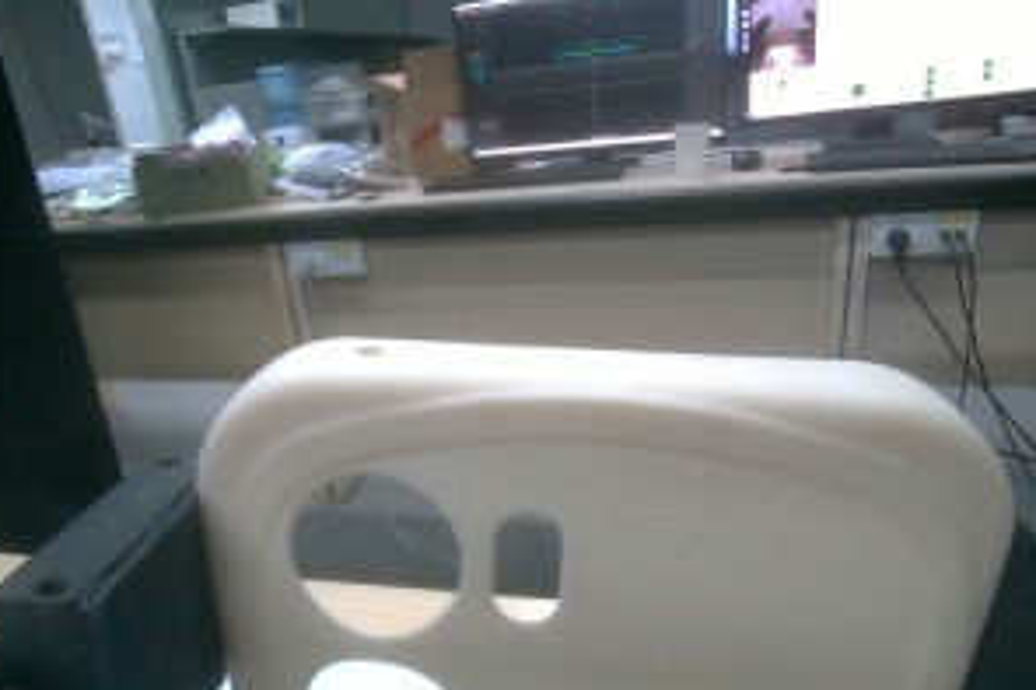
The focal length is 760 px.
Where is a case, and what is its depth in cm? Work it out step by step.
Location: (610, 593)
Opposite edges: (218, 590), (992, 590)
Size in pixels = 992 − 218 = 774 px
Actual size ≈ 7.9 cm
Depth = focal length × actual size ÷ size in pixels = 760 × 7.9 ÷ 774 = 7.8 cm
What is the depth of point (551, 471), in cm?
7.3
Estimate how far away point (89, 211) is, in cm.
177.7
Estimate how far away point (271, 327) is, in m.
1.798
